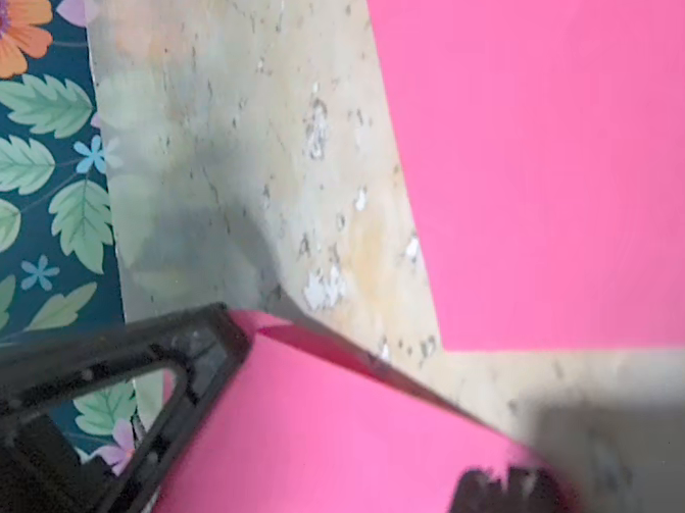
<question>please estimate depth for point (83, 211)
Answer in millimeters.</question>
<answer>694 mm</answer>
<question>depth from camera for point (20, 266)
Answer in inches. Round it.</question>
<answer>27 in</answer>
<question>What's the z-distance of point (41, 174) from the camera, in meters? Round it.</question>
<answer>0.68 m</answer>
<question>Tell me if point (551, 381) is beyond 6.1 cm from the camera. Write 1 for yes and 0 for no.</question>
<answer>1</answer>
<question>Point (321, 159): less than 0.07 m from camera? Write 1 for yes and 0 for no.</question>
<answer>0</answer>
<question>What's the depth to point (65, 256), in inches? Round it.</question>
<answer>27 in</answer>
